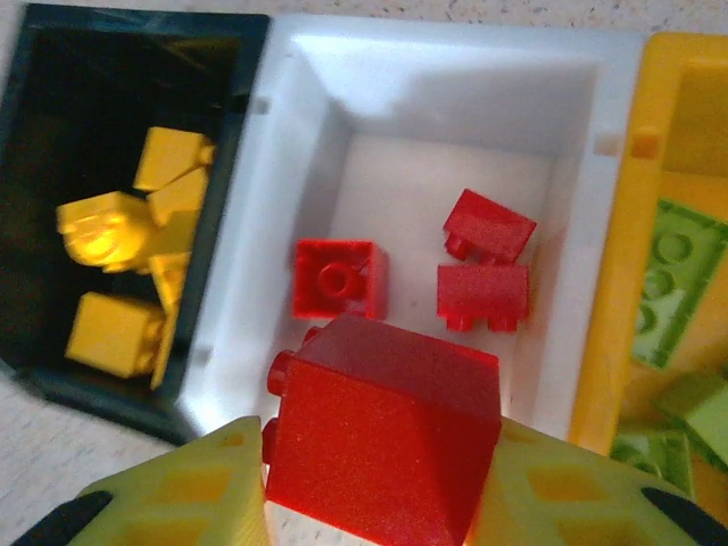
Which way would a fan aimed from the red lego @ column 380, row 440 at the green lego @ column 688, row 239 push the air, left or right as seen by the camera?
right
In the camera's image, would moving the red lego @ column 380, row 440 straight to the right head it toward the green lego @ column 688, row 239?
yes
With depth measured from the camera, does `depth(the red lego @ column 380, row 440) > depth(the green lego @ column 688, row 239)` hold?
no
